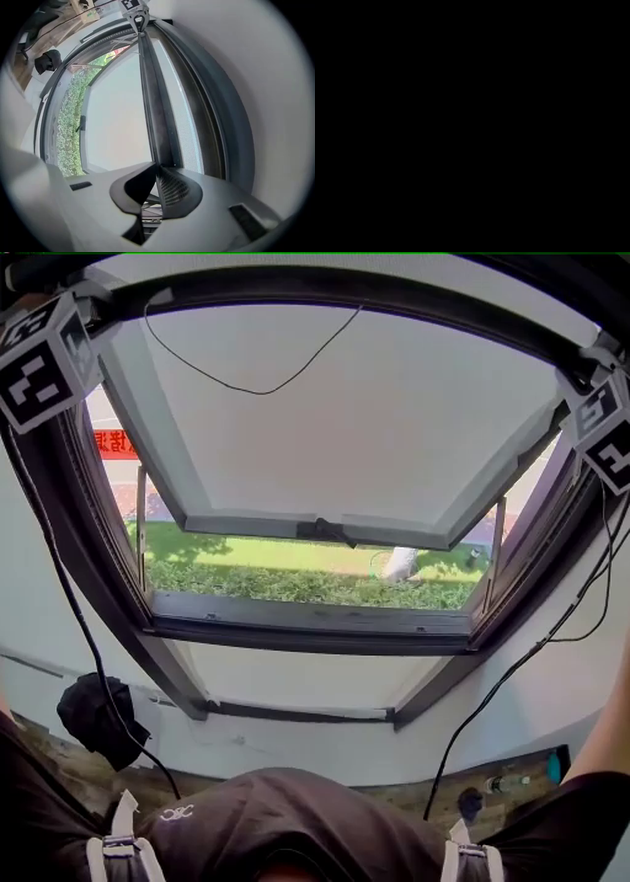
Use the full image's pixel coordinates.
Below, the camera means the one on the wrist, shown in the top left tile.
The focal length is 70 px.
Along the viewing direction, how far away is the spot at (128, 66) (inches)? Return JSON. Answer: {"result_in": 14.3}
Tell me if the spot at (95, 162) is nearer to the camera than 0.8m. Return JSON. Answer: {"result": true}
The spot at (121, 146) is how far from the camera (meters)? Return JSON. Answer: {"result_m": 0.281}
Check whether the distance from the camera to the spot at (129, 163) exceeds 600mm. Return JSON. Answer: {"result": false}
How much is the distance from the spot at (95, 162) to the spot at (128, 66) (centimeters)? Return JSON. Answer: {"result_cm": 63.1}
